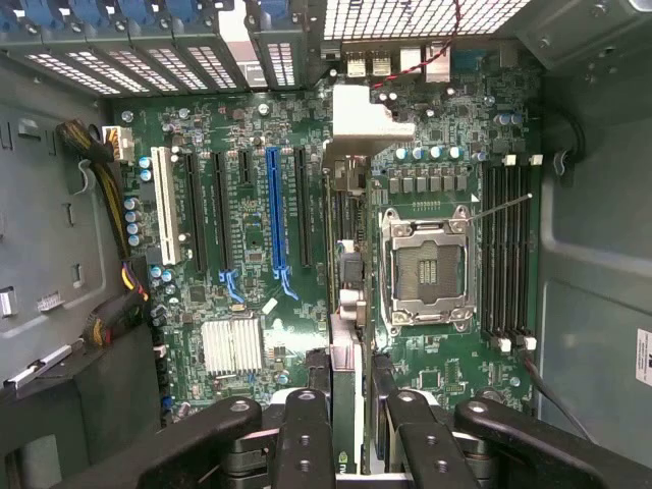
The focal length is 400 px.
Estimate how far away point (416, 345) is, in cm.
32.7
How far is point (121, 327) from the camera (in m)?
0.27
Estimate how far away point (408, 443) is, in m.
0.09
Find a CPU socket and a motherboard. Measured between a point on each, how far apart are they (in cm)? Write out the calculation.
CPU socket: pixel (426, 254), depth: about 31.5 cm
Motherboard: pixel (252, 233), depth: about 30.9 cm
Offset in the image plane: about 13.6 cm
Depth offset = 31.5 - 30.9 = 0.6 cm
Distance = sqrt(offset in the image plane^2 + depth offset^2) = sqrt(13.6^2 + 0.6^2) = 13.6 cm
